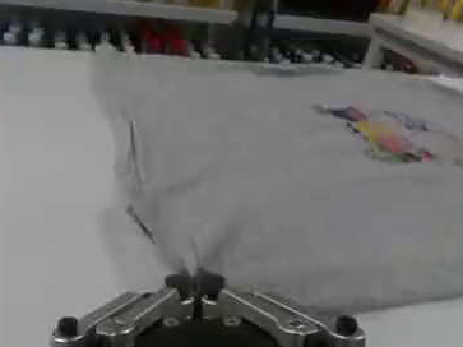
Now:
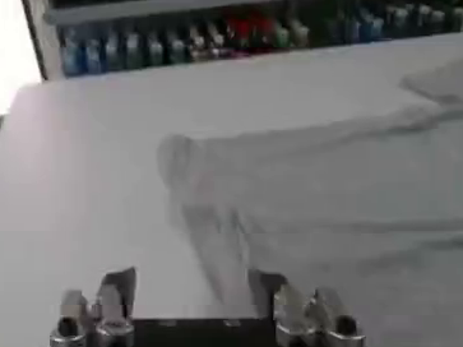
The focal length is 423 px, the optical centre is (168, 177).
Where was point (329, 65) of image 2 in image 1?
[212, 75]
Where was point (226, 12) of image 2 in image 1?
[140, 25]
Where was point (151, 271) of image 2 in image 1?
out of view
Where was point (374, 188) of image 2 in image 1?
[216, 202]
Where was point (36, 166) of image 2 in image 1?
out of view
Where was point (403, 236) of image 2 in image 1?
[231, 262]
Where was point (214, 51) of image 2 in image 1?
hidden
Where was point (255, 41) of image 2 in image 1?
hidden
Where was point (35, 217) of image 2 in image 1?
out of view
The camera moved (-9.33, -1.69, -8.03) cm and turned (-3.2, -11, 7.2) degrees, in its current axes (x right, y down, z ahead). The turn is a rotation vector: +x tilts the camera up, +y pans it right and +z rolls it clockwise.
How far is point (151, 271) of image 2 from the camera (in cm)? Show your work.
In image 1: out of view, so can't triangulate
Estimated depth ≈ 33.1 cm
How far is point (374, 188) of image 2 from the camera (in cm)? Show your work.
In image 1: (216, 202)
Lens distortion: small
Corrected for the turn = (216, 202) rotated by (3.2, 11, -7.2) degrees = (302, 167)
Parallax in x = 302 − 374 = -72 px
Pixels from centre = 302 − 168 = 134 px
Depth = (focal length × move right − pixels from centre × move ahead) ÷ parallax = (423 × (-9.33) − 134 × (-8.03)) ÷ (-72) = (-3946.59 − (-1076.02)) ÷ (-72) = -2870.57 ÷ (-72) = 39.9 cm
